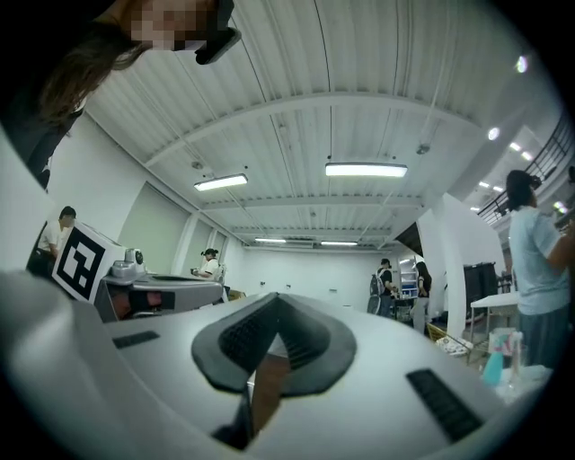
Quick one: the spot at [281, 203] or the spot at [214, 239], which is farther out from the camera? spot at [214, 239]
does the spot at [280, 161] sit closer to the lens than the spot at [163, 212] does yes
the spot at [248, 251] vs the spot at [340, 291], which is further away spot at [248, 251]
From where this photo was taken, how far away is the spot at [350, 226] in m? Leave out the unit. 3.84
